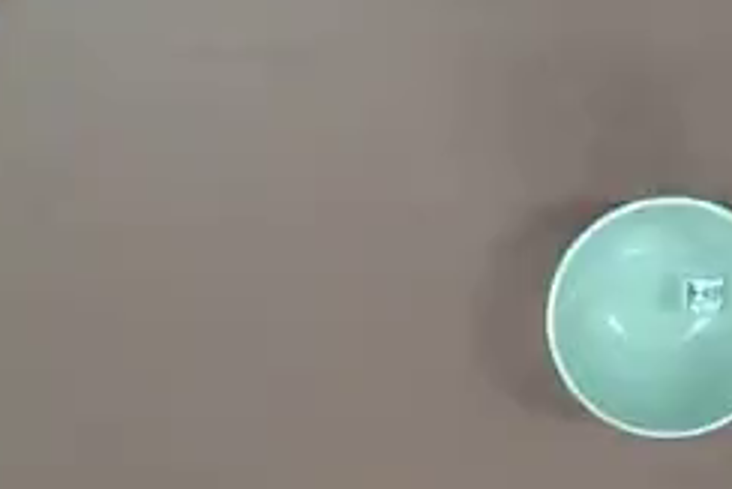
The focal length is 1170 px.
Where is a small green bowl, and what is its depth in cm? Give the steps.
Position in the image: (673, 319)
Edge pixels: (652, 198), (686, 435)
Span in the image = √((686 − 652)² + (435 − 198)²) = 239 px
Real span ≈ 12.1 cm
Depth = focal length × real span ÷ span in the image = 1170 × 12.1 ÷ 239 = 59.2 cm
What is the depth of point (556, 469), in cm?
64.2
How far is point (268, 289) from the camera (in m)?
0.628
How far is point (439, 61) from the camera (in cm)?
60.7
